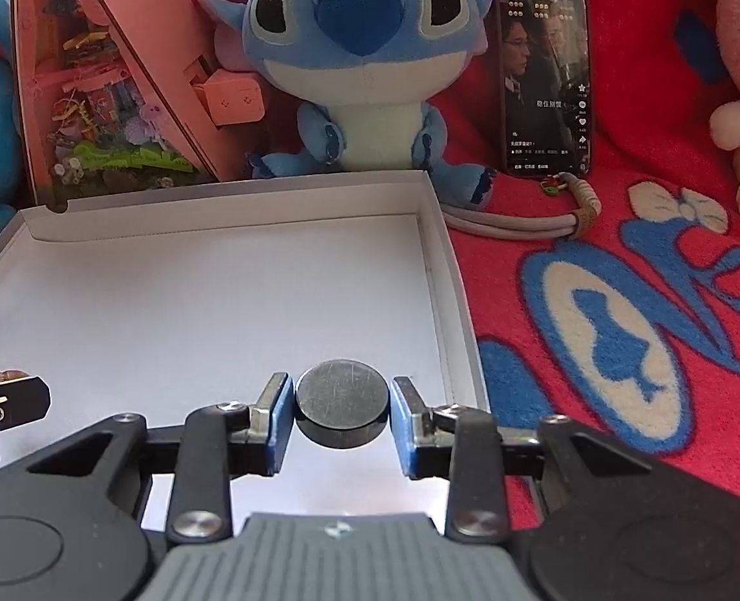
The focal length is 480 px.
How far away does the spot at pixel x=318, y=139 sit from the point where this was shot (m)? A rough figure will do. Digits only. 0.29
Report the depth value at the phone at x=543, y=72. [m] A rough figure will do. Digits only. 0.32
Nearer to camera: the round dark metal disc at x=341, y=404, or the blue Stitch plush at x=356, y=46? round dark metal disc
How far is the round dark metal disc at x=341, y=404 to the spot at pixel x=318, y=139 (m)? A rough figure will do. Digits only. 0.21
I want to know how far the red patterned blanket at x=669, y=311 is from the camera. [m] A rough figure will do. Digits only. 0.24
